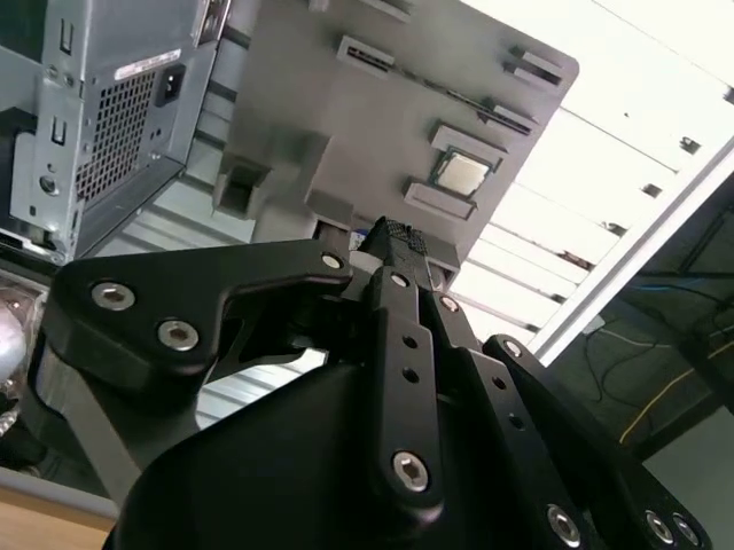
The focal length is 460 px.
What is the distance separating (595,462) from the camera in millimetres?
91

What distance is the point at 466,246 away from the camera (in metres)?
0.39

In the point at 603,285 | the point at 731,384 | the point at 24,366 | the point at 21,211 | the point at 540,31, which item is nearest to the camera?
the point at 21,211

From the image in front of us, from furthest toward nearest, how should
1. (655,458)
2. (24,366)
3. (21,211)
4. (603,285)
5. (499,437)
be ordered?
(655,458) > (24,366) > (603,285) > (21,211) > (499,437)

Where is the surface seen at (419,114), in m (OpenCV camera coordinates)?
(0.040, -0.116, 0.332)

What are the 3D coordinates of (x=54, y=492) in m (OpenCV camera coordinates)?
(-0.697, 0.493, 1.010)

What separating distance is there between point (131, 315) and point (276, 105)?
0.972 feet

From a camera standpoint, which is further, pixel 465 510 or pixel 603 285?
pixel 603 285

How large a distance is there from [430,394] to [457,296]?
0.35 meters

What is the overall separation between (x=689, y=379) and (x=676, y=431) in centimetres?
24.1

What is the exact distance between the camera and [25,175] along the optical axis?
195 mm

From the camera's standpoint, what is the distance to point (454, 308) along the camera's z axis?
130 mm

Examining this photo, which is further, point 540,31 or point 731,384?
point 731,384

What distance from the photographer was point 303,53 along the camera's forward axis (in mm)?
314

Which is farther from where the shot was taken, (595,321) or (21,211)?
(595,321)

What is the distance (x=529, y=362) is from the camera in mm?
115

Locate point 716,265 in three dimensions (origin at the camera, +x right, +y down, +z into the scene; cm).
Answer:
(101.4, -2.2, 129.8)

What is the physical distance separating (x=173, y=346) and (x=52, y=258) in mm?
197

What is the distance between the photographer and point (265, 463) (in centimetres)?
6.3

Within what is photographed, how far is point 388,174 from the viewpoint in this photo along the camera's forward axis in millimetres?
358

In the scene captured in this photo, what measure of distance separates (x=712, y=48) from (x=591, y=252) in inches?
6.57

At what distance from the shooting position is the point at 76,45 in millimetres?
164

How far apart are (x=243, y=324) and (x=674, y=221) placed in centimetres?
40.2
